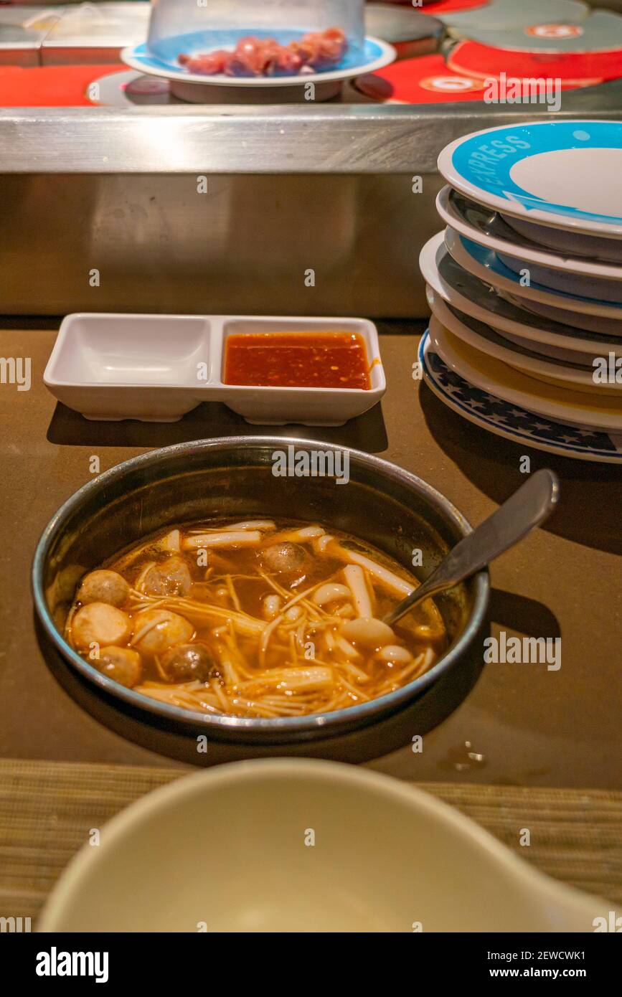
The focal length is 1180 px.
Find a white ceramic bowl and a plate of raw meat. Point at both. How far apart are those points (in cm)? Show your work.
White ceramic bowl: at (298, 879), depth ≈ 31.7 cm
Plate of raw meat: at (259, 57), depth ≈ 59.3 cm
Difference in the image plane ≈ 32.5 cm
Depth difference = 59.3 − 31.7 = 27.6 cm
Total distance = √(difference in the image plane² + depth difference²) = √(32.5² + 27.6²) = 42.6 cm
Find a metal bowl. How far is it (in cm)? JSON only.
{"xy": [239, 496], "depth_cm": 45.4}
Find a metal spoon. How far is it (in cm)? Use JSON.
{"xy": [489, 539], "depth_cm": 38.4}
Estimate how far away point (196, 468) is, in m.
0.447
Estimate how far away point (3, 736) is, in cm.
36.5
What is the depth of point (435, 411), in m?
0.502
